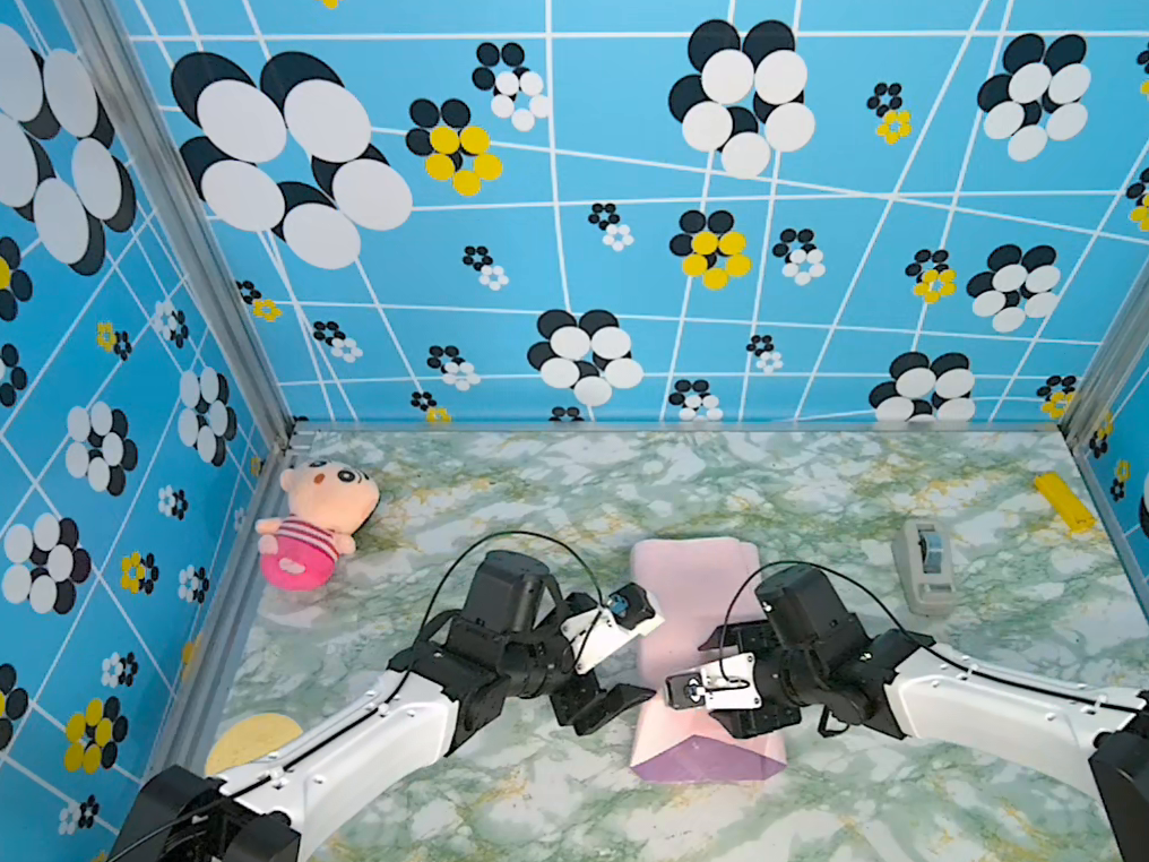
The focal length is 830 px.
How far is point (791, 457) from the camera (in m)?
1.198
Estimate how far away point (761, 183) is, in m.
0.985
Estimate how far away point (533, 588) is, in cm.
69.8
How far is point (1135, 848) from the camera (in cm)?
47.8
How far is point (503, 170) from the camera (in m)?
0.972
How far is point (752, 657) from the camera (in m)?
0.815
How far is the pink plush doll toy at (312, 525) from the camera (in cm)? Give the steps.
Edges: (280, 589), (344, 461)
Real span ≈ 17.5 cm
Span in the image = √((344 − 280)² + (589 − 461)²) = 143 px
Depth = focal length × real span ÷ span in the image = 830 × 17.5 ÷ 143 = 101.6 cm
